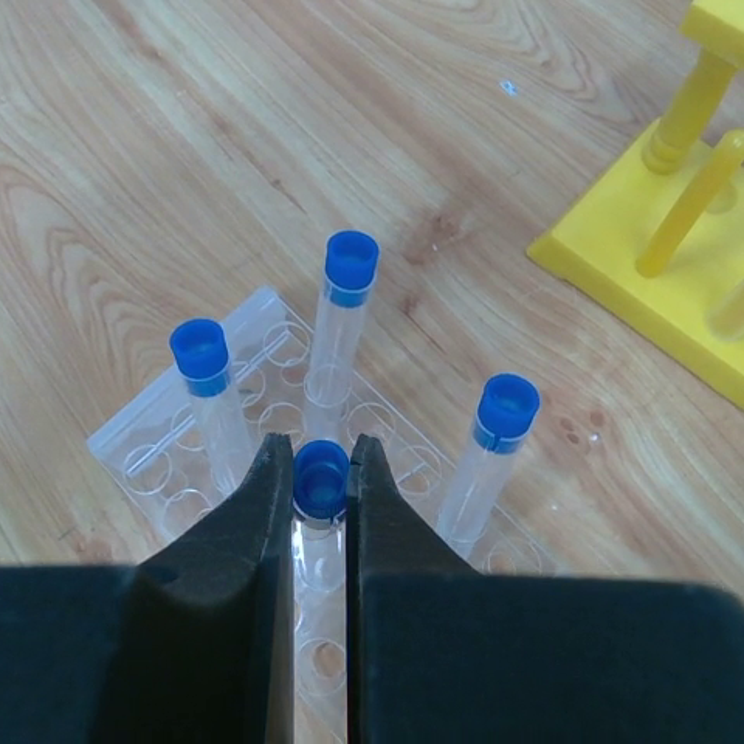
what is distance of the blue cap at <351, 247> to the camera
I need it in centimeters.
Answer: 16.1 cm
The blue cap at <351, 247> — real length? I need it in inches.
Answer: 0.7 in
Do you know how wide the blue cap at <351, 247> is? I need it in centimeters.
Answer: 1.2 cm
